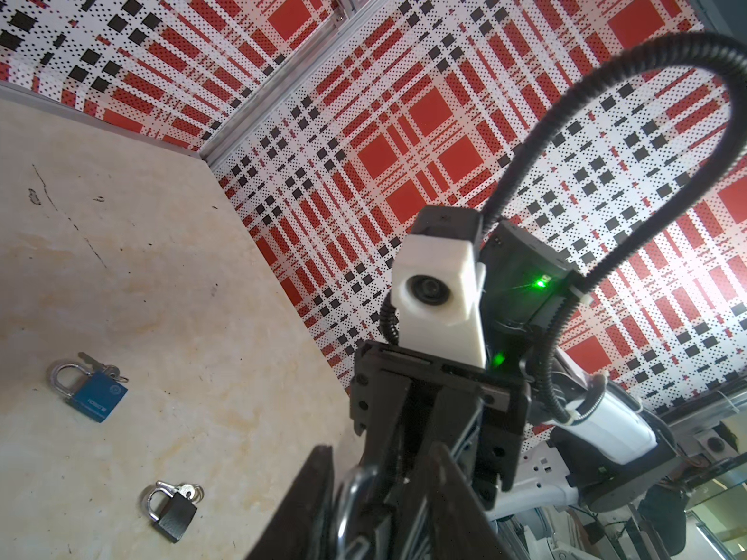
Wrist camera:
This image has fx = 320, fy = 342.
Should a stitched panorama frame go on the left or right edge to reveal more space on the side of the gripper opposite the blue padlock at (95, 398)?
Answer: right
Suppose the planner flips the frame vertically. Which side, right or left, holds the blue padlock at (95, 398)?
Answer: left
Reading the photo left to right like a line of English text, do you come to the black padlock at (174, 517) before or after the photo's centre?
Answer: before
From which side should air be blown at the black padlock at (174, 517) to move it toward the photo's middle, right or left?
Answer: left
